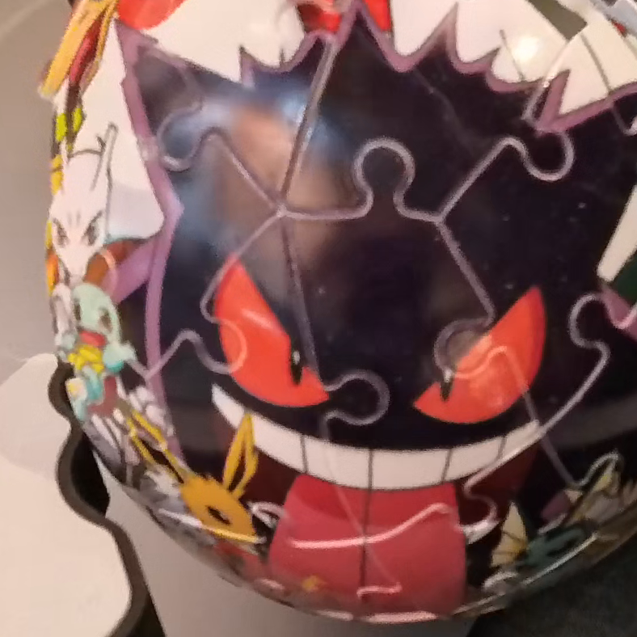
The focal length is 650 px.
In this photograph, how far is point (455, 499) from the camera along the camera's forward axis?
0.252 feet

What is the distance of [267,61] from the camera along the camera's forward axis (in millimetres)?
75

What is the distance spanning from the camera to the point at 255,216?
7.3 cm

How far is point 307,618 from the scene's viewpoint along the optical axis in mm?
175
